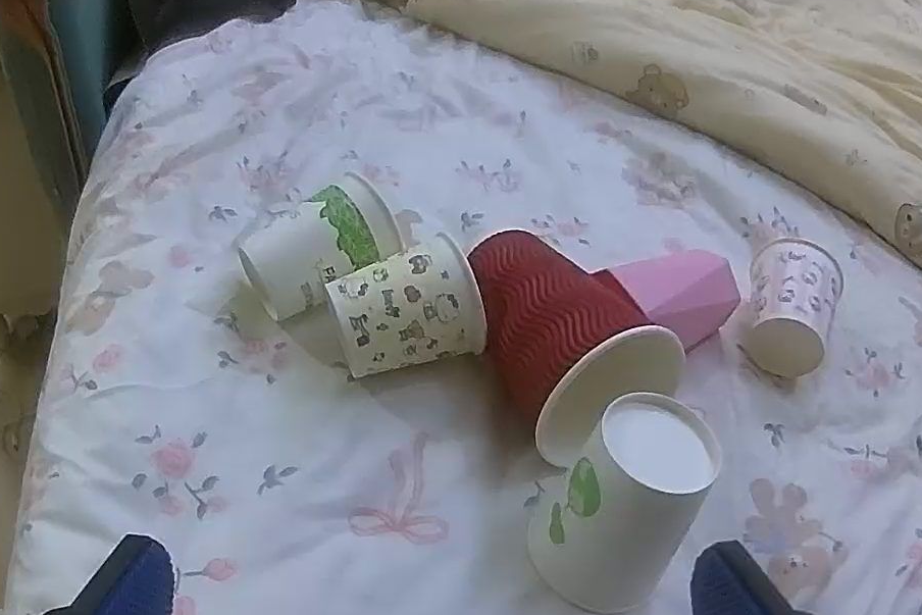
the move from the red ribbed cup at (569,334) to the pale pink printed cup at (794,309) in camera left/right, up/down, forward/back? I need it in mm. 155 right, 19 up, 51 forward
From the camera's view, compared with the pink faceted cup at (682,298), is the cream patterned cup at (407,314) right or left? left
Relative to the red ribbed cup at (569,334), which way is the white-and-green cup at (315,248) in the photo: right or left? left
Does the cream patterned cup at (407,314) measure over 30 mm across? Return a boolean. True
